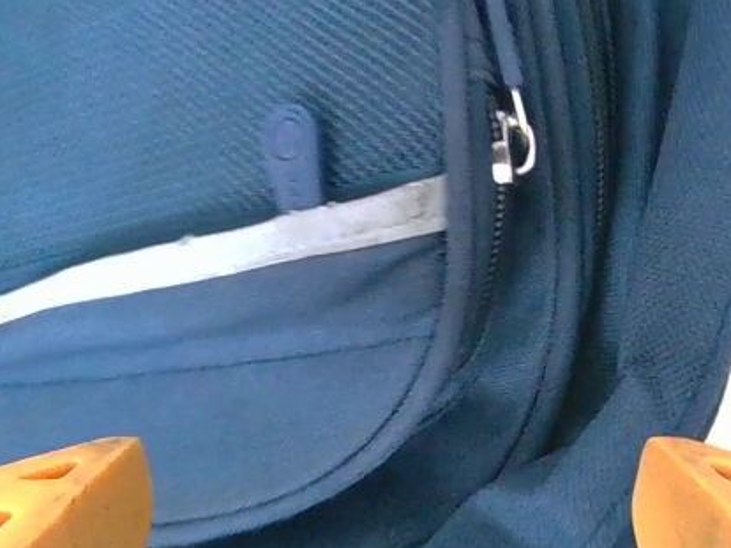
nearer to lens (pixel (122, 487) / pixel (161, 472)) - pixel (122, 487)
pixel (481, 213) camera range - 12.3 cm
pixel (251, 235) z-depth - 14.2 cm
